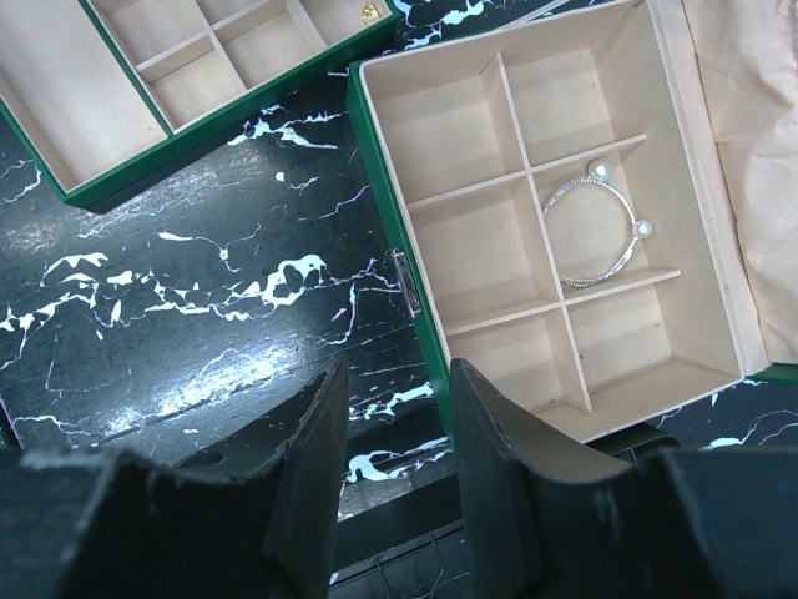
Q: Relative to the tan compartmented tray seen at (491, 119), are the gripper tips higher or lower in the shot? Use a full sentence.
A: In the shot, the gripper tips appear lower than the tan compartmented tray seen at (491, 119).
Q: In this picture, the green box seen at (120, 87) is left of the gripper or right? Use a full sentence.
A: From the hand's current position, the green box seen at (120, 87) is to the left.
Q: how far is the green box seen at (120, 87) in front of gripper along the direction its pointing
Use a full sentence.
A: Measured along the approach axis, the fingertips are short of the green box seen at (120, 87) by 19.3 cm.
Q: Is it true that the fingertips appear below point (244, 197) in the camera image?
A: Yes.
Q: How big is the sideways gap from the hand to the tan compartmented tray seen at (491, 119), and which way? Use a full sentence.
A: Relative to the jaws, the side-to-side position of the tan compartmented tray seen at (491, 119) is 5.8 cm to the right.
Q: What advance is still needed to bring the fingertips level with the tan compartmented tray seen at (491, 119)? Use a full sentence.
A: The tan compartmented tray seen at (491, 119) lies ahead of the gripper tips, along the gripper axis, by 20.6 cm.
